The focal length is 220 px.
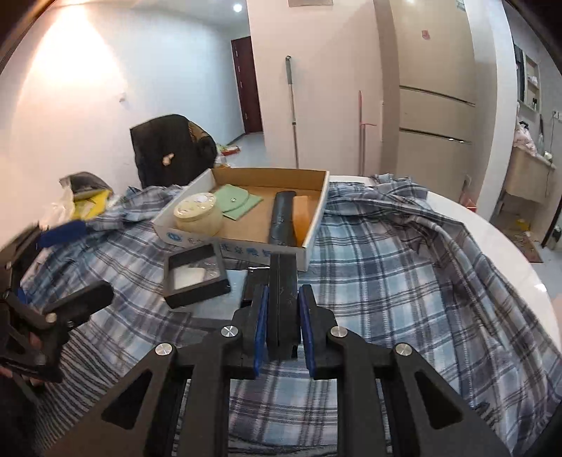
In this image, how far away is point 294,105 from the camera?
1.429m

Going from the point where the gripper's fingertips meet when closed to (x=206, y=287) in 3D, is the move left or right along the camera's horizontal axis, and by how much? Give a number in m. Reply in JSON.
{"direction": "left", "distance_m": 0.071}

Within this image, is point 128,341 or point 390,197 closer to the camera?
point 128,341

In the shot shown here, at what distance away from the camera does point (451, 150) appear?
912mm

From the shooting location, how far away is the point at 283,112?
1482 mm

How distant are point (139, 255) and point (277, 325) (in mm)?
305

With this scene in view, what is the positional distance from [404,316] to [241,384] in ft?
0.549

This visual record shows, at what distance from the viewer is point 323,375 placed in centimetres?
6.3

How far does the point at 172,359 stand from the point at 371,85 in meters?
1.738

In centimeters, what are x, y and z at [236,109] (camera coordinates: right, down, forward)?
(-87.2, -251.5, 374.4)

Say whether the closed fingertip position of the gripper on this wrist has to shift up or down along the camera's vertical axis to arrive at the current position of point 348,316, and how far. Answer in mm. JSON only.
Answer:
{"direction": "down", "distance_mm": 44}

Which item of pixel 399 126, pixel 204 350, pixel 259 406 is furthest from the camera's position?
pixel 399 126

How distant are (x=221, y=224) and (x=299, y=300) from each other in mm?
243

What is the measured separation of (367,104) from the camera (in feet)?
4.224

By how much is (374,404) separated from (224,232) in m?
0.302

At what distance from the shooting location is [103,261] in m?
0.296

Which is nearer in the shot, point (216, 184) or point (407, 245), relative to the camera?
point (407, 245)

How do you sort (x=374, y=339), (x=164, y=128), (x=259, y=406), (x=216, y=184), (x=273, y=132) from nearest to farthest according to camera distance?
(x=259, y=406), (x=374, y=339), (x=216, y=184), (x=164, y=128), (x=273, y=132)

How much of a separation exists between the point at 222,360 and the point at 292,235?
225 mm

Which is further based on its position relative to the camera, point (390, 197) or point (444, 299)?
point (390, 197)

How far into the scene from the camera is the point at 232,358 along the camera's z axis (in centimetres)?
6.6

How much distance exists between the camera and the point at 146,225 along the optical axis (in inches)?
14.56

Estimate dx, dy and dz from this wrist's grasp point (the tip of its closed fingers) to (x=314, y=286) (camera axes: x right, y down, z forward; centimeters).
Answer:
(3.6, 2.0, 10.0)

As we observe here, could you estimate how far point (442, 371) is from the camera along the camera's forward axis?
0.405 feet

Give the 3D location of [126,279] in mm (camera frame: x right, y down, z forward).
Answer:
(-229, 66, 257)

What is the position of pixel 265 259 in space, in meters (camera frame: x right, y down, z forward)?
(-0.018, 0.029, 0.253)

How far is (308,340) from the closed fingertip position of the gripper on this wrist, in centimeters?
5.6
